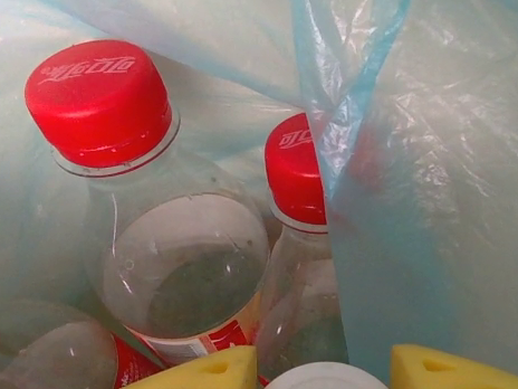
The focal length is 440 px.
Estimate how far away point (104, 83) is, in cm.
10.7
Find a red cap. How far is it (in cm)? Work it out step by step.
Pixel: (96, 96)
Opposite edges: (42, 132), (158, 74)
Span in pixels = sqrt((158 - 42)^2 + (132 - 74)^2) = 130 px
Real span: about 3.1 cm
Distance = focal length * real span / span in pixels = 440 * 3.1 / 130 = 10.5 cm
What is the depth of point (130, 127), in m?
0.110
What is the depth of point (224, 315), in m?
0.150
